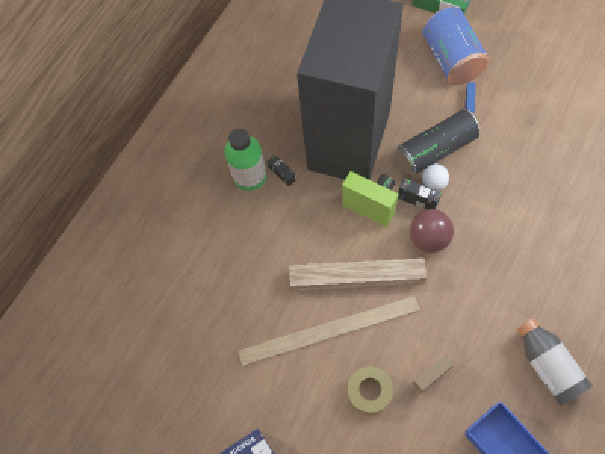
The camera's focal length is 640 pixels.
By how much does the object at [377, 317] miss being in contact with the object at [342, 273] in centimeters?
About 2.0 cm.
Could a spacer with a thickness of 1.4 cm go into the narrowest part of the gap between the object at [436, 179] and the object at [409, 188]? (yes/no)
No.
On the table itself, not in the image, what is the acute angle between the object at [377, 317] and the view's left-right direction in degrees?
About 17 degrees.
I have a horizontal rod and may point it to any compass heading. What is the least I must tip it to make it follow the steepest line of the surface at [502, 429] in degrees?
About 1 degree.
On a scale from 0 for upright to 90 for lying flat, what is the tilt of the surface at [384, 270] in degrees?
About 90 degrees.
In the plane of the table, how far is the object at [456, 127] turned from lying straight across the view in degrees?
About 31 degrees.
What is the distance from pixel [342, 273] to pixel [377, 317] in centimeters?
About 8.4 cm.
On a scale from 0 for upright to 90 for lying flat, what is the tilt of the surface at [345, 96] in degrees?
About 0 degrees.
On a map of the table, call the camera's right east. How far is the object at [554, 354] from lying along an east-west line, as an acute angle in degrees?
About 61 degrees.
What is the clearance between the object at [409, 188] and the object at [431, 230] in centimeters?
About 1.4 cm.
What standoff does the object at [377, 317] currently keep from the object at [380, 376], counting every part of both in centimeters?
About 5.9 cm.
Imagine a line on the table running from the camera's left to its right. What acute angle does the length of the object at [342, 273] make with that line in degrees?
About 2 degrees.
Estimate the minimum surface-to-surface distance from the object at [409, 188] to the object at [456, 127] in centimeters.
About 2.0 cm.
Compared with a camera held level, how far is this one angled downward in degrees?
About 66 degrees.
